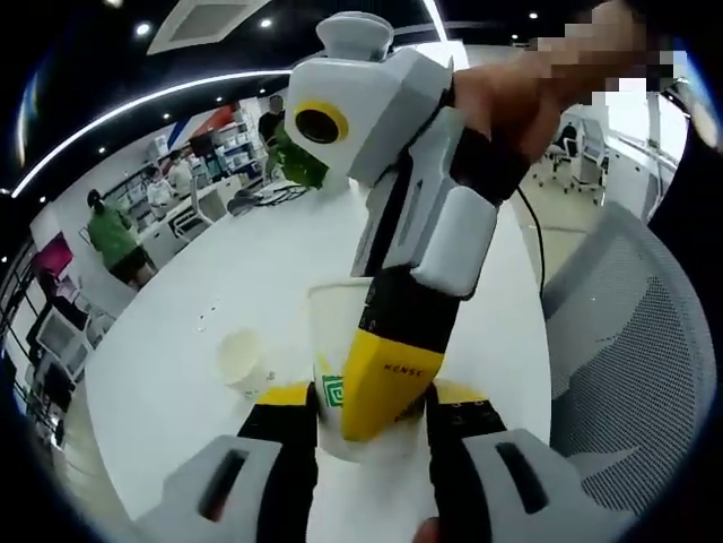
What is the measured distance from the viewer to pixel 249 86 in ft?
13.191

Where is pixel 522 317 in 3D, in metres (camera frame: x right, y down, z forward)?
(0.215, 0.064, 0.277)

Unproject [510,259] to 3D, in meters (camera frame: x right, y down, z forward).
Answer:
(0.254, -0.021, 0.371)

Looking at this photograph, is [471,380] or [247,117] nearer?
[471,380]

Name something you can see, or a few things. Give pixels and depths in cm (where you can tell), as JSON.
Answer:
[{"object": "cup", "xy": [339, 328], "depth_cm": 9.4}, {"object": "grey mesh chair", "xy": [633, 362]}, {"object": "white table", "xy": [339, 238], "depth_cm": 54.4}]

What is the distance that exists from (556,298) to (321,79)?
41.1 cm

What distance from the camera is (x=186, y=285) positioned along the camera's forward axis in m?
0.551

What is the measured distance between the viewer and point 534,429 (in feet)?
0.533

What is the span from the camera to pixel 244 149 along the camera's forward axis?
4.700 meters

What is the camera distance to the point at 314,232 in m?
0.602

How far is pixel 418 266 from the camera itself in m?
0.070

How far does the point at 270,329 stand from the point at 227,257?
38.4 centimetres

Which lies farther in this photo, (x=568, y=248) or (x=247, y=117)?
(x=247, y=117)

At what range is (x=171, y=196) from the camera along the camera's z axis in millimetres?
2805

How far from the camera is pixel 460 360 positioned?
258mm

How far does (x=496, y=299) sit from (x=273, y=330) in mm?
348

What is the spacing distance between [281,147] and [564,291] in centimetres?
79.4

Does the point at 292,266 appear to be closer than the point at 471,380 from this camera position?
No
